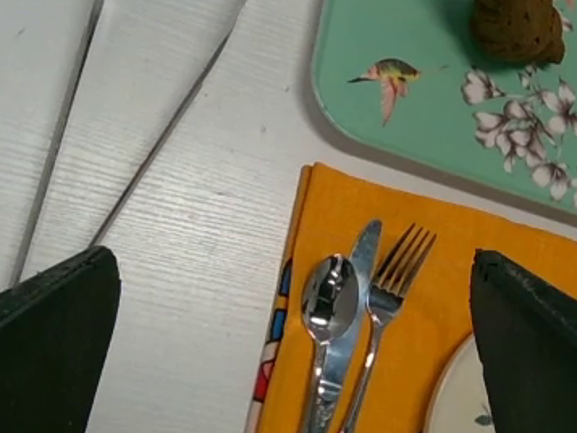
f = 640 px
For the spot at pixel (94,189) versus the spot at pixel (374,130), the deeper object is the spot at pixel (374,130).
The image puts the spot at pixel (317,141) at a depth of 42.2cm.
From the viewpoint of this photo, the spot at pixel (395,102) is 44.5cm away.
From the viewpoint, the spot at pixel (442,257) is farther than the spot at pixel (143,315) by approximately 6.6cm.
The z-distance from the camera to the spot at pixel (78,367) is 12.8cm.
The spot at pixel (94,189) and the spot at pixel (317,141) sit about 14.5cm from each other.
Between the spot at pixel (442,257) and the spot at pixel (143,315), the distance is 20.2cm.
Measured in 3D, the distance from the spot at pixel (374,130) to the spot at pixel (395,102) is 2.8cm.
